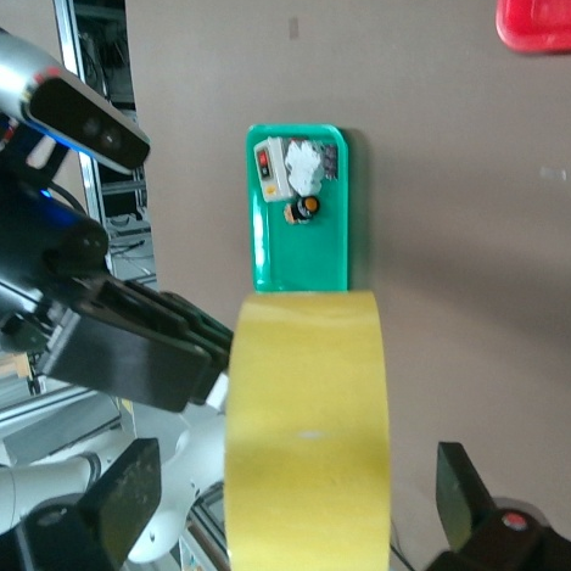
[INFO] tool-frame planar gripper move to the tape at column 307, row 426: right by 0.3 cm, then up by 1.8 cm
